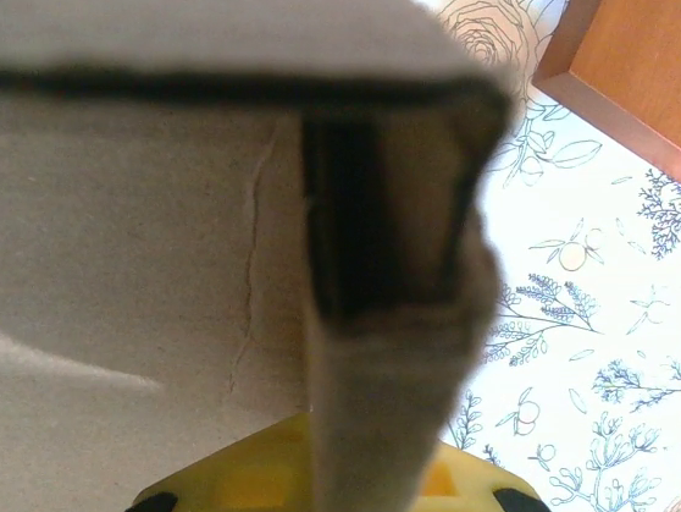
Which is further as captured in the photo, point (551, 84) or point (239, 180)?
point (551, 84)

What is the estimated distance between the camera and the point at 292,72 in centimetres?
13.4

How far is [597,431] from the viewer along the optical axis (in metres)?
0.190

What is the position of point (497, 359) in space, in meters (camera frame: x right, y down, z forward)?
(0.056, 0.037, 0.173)

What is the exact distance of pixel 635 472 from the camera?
0.651ft

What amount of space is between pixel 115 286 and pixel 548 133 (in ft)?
0.484

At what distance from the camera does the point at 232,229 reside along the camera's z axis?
135 millimetres

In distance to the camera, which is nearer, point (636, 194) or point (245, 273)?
point (245, 273)

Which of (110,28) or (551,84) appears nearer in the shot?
(110,28)

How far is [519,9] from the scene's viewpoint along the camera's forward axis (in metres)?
0.156

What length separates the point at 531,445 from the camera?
7.18 inches

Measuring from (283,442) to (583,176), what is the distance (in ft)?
0.481

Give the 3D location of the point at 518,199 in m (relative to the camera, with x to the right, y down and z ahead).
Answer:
(0.061, -0.019, 0.166)

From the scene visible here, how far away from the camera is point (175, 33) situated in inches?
5.01

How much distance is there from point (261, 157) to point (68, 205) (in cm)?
5.3

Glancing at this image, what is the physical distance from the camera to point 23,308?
12.8 centimetres

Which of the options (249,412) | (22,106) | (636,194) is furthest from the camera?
(636,194)

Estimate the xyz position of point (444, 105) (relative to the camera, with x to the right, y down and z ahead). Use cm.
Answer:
(3.3, -4.8, 15.2)

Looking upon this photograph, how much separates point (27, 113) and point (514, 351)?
0.170 m

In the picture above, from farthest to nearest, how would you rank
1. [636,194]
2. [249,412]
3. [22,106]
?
[636,194] > [249,412] > [22,106]

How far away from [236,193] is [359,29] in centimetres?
6.0

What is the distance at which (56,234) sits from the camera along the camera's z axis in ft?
0.413

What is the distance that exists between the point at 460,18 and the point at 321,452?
0.449ft
